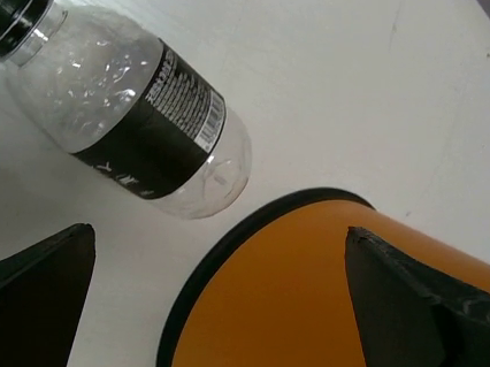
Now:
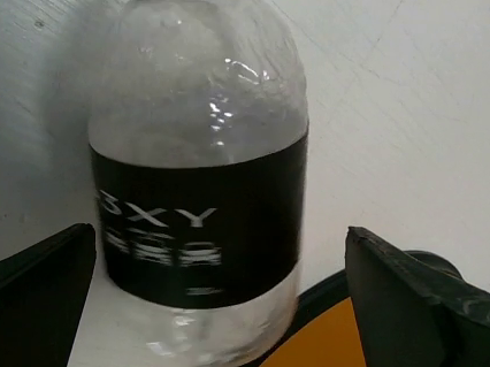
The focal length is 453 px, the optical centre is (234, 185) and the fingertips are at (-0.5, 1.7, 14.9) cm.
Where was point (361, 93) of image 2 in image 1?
[237, 62]
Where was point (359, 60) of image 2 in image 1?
[228, 37]
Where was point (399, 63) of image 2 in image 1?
[262, 36]
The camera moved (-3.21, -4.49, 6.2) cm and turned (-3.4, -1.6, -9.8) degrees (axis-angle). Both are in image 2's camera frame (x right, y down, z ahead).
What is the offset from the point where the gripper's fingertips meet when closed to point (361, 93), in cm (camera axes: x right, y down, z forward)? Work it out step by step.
In image 1: (237, 62)
Lens distortion: small
Without the rotation = (237, 62) rotated by (3.4, 1.6, 9.8) degrees = (273, 36)
Shift in x = 273 − 361 = -88 px
Pixels from centre = 273 − 234 = 39 px
Depth = (focal length × move right − pixels from centre × move ahead) / shift = (453 × (-3.21) − 39 × 6.2) / (-88) = (-1454.13 − 241.8) / (-88) = -1695.93 / (-88) = 19.3 cm
Right of the camera = (x − centre x) × depth / focal length = (361 − 234) × 19.3 / 453 = 5.4 cm
Down from the camera = (y − centre y) × depth / focal length = (93 − 185) × 19.3 / 453 = -3.9 cm
From the fingertips = (right, down, depth) − fingertips = (5.4, -3.9, 19.3) − (-0.5, 1.7, 14.9) = (5.9, -5.6, 4.4) cm
Between the fingers? no
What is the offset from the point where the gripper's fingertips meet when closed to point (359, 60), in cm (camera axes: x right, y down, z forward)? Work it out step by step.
In image 1: (228, 37)
Lens distortion: small
Without the rotation = (228, 37) rotated by (3.4, 1.6, 9.8) degrees = (269, 9)
Shift in x = 269 − 359 = -90 px
Pixels from centre = 269 − 234 = 35 px
Depth = (focal length × move right − pixels from centre × move ahead) / shift = (453 × (-3.21) − 35 × 6.2) / (-90) = (-1454.13 − 217) / (-90) = -1671.13 / (-90) = 18.6 cm
Right of the camera = (x − centre x) × depth / focal length = (359 − 234) × 18.6 / 453 = 5.1 cm
Down from the camera = (y − centre y) × depth / focal length = (60 − 185) × 18.6 / 453 = -5.1 cm
From the fingertips = (right, down, depth) − fingertips = (5.1, -5.1, 18.6) − (-0.5, 1.7, 14.9) = (5.6, -6.8, 3.7) cm
Between the fingers? no
